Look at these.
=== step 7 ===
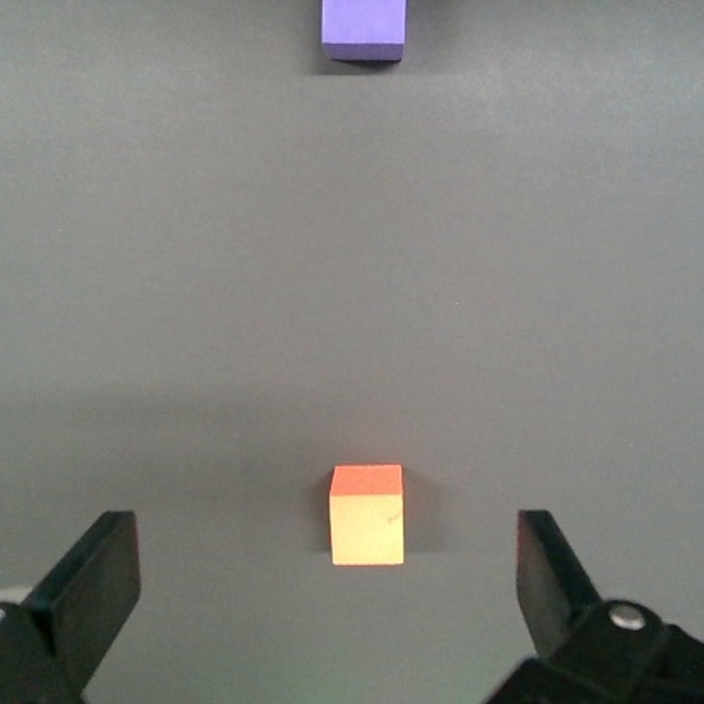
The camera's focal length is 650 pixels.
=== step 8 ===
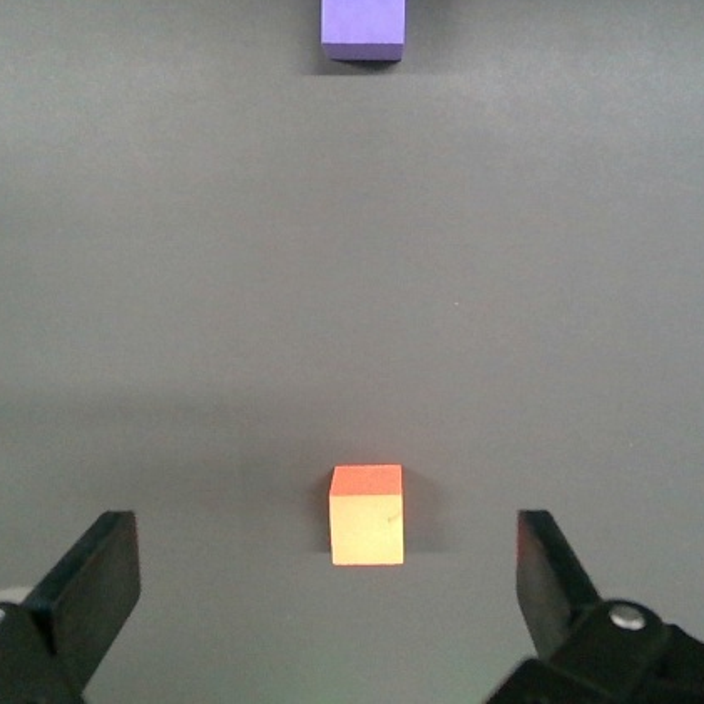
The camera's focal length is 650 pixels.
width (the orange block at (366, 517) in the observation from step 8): 6.2 cm
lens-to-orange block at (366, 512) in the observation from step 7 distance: 53.2 cm
